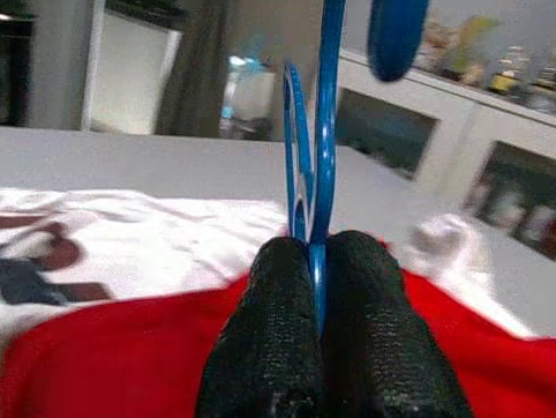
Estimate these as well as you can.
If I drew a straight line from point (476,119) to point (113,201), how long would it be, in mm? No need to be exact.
889

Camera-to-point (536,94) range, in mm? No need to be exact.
1040

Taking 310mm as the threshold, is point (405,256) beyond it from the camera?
Yes

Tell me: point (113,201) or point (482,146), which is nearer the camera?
point (113,201)

